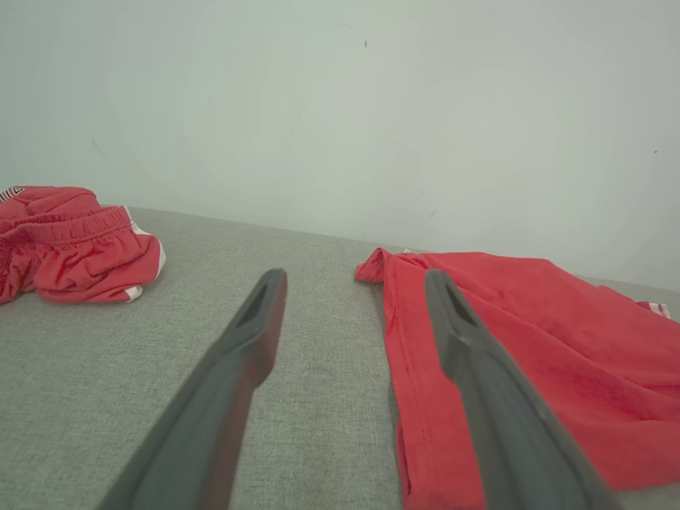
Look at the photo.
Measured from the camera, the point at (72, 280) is 9.9 inches away.
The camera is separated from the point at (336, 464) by 7.6 inches.
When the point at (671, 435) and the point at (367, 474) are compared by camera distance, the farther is the point at (671, 435).
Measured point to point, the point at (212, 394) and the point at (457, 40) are 24.8 inches apart.
